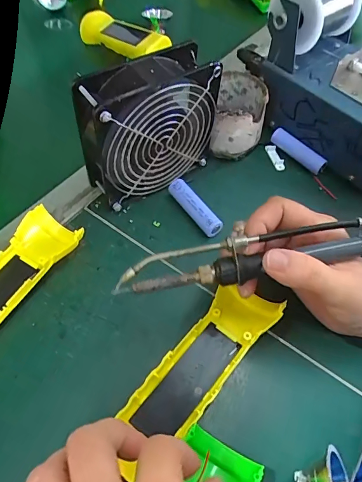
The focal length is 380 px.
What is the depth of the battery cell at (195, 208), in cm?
36.1
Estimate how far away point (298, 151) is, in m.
0.402
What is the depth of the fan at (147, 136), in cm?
34.1
